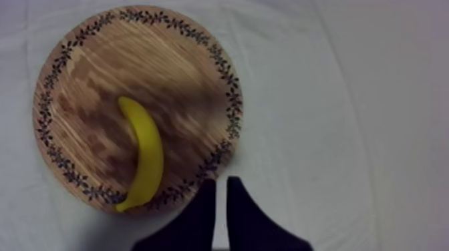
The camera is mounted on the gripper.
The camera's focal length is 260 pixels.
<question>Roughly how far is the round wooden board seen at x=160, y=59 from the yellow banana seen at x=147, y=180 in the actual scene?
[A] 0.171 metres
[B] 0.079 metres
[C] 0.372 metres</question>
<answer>A</answer>
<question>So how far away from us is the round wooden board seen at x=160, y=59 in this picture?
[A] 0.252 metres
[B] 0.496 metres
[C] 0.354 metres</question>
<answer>C</answer>
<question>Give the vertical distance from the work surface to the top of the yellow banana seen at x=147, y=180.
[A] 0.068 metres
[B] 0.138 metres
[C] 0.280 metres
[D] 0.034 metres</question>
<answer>D</answer>
